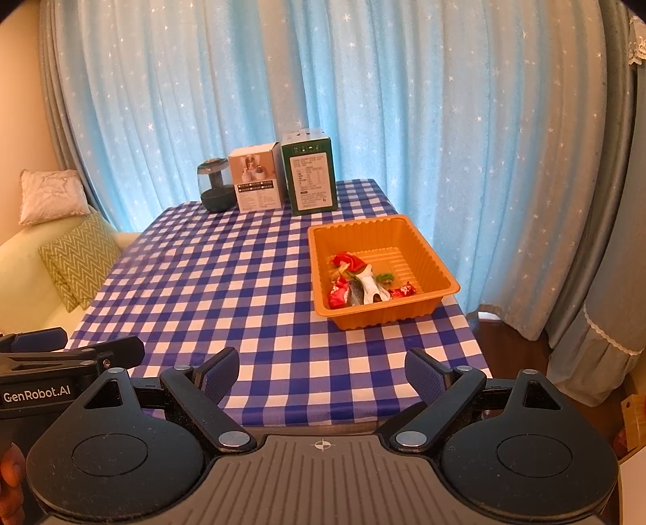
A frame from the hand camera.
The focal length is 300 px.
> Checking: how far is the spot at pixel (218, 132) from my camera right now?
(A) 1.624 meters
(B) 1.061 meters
B
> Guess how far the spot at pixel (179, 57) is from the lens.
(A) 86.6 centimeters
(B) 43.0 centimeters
A
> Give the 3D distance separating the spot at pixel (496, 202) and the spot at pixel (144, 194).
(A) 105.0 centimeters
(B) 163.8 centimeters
B
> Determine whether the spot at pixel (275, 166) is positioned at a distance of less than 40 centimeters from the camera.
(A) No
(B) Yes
A
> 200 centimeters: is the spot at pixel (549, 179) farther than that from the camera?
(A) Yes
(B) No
B
